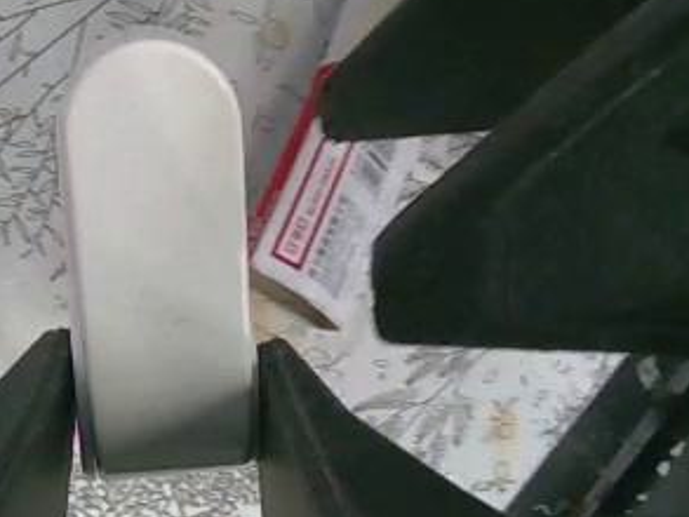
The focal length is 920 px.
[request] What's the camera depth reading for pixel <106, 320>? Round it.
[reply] 12 cm
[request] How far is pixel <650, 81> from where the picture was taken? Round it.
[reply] 9 cm
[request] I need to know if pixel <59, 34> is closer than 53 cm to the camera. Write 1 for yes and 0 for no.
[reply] 1
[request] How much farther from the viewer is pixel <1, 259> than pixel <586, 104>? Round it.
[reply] 13 cm
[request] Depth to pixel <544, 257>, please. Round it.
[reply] 10 cm
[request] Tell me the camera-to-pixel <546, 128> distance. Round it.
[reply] 10 cm
